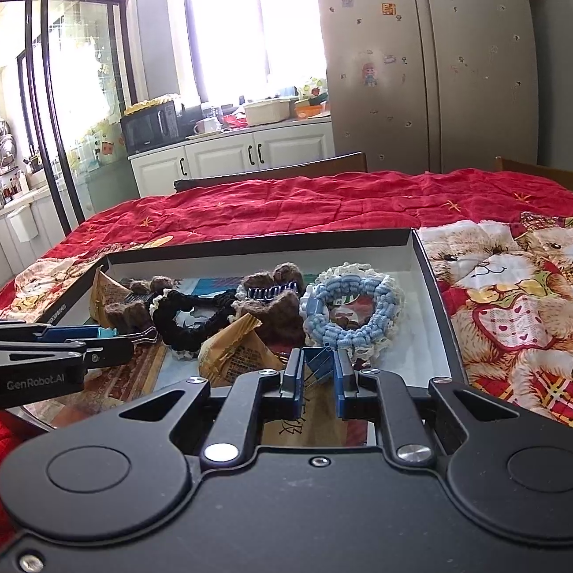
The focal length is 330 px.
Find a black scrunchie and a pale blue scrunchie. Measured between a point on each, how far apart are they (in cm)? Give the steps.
Black scrunchie: at (180, 339), depth ≈ 20.5 cm
Pale blue scrunchie: at (325, 333), depth ≈ 18.7 cm
Gap in the image plane ≈ 9.7 cm
Depth gap = 20.5 − 18.7 = 1.8 cm
Total distance = √(gap in the image plane² + depth gap²) = √(9.7² + 1.8²) = 9.9 cm
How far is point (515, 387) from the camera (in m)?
0.157
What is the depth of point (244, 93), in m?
1.926
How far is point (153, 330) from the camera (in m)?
0.223
